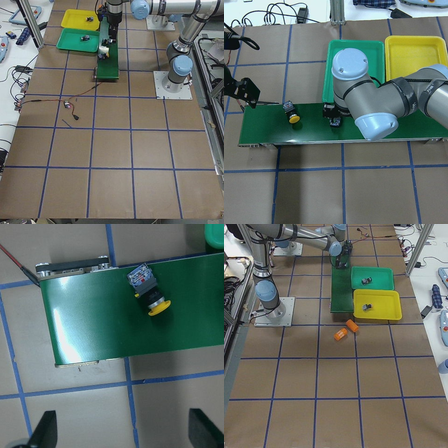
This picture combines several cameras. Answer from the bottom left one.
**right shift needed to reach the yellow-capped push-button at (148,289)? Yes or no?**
yes

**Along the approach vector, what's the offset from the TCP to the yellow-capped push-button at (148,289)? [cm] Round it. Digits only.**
18

